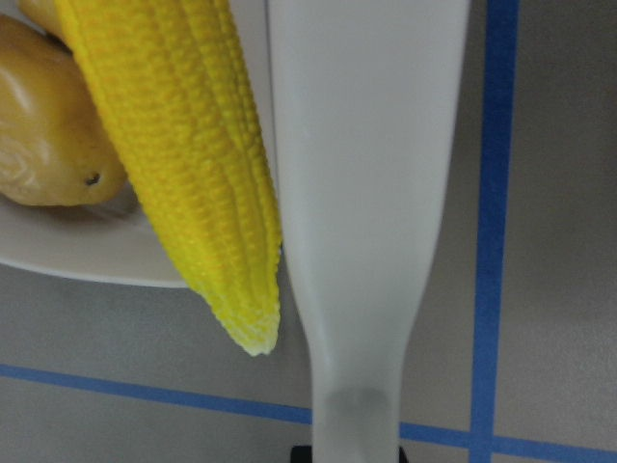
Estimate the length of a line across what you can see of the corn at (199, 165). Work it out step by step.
Real size ≈ 3.2 cm
Opposite edges: (133, 185), (262, 147)
Size in pixels = √((262 - 133)² + (185 - 147)²) = 134 px
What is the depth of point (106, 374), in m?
0.271
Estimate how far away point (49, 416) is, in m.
0.304
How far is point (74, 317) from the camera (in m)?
0.262
